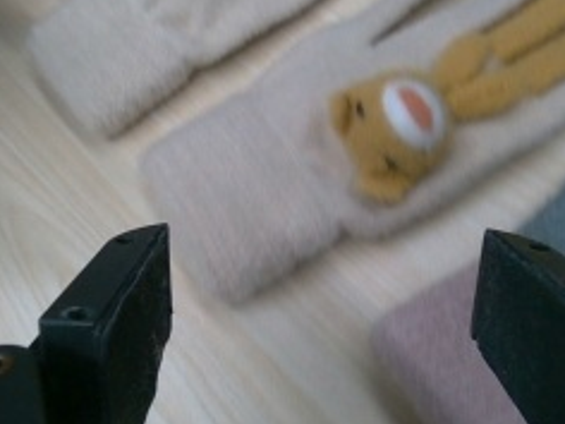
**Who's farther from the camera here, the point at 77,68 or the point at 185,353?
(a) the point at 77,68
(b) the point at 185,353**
(a) the point at 77,68

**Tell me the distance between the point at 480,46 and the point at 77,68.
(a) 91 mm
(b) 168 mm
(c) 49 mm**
(b) 168 mm

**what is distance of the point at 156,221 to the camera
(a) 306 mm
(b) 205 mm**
(b) 205 mm

